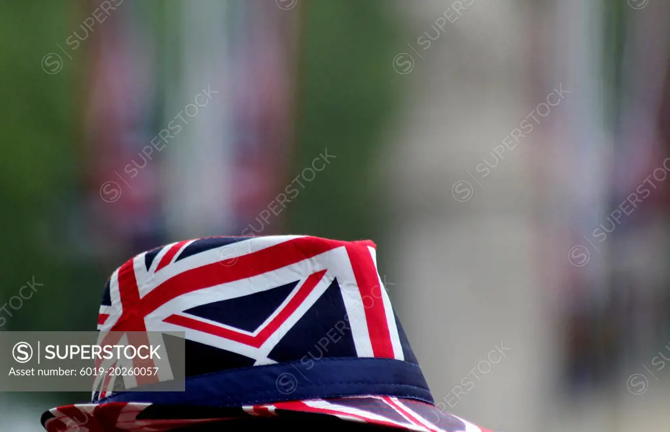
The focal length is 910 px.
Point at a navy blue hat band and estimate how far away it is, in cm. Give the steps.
Position in the image: (292, 384)
Edge pixels: (99, 400), (421, 374)
Size in pixels = sqrt((421 - 99)^2 + (400 - 374)^2) = 323 px
Physical size: about 18.4 cm
Distance = focal length * physical size / size in pixels = 910 * 18.4 / 323 = 51.8 cm
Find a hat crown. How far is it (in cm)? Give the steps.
Position in the image: (257, 303)
Edge pixels: (105, 297), (391, 308)
Size in pixels = sqrt((391 - 105)^2 + (308 - 297)^2) = 286 px
Physical size: about 17.5 cm
Distance = focal length * physical size / size in pixels = 910 * 17.5 / 286 = 55.7 cm
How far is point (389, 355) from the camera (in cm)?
55.4
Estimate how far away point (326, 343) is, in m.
0.544
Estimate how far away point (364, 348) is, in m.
0.549
